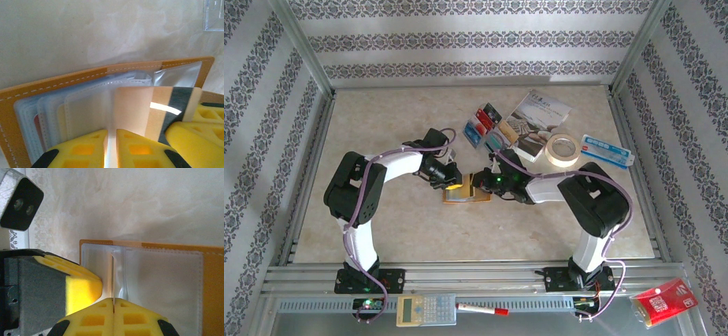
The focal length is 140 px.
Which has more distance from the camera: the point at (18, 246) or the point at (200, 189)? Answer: The point at (18, 246), it's more distant.
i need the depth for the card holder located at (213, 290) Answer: The depth is 7.2 cm.
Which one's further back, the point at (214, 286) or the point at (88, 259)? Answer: My answer is the point at (88, 259).
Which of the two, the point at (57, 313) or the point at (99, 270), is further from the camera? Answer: That would be the point at (99, 270).
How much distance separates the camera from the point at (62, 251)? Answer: Close to 25.1 cm.
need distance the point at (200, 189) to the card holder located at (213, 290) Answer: The distance is about 5.6 cm.
